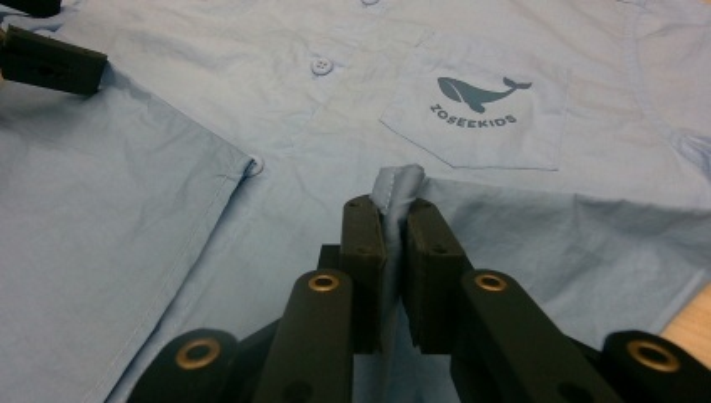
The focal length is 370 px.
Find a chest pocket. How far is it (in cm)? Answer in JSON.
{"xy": [477, 104], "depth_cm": 19.0}
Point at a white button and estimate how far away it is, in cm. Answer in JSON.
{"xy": [322, 64], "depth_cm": 20.7}
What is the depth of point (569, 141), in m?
0.176
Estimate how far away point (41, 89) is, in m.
0.200
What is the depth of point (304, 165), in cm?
16.8
